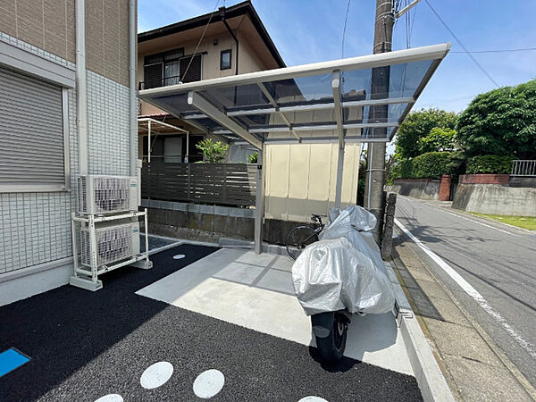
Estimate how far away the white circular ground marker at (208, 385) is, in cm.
175.7
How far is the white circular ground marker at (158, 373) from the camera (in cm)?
181.1
